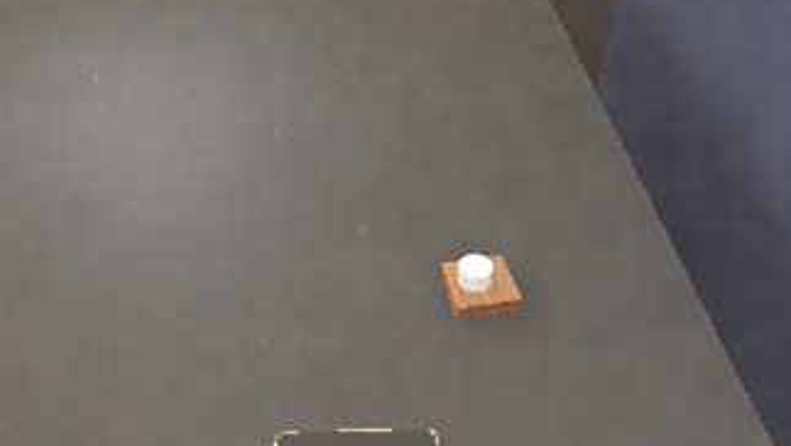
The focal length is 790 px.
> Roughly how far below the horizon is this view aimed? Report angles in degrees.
39
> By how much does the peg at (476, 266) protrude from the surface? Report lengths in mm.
21
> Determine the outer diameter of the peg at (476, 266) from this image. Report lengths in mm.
34
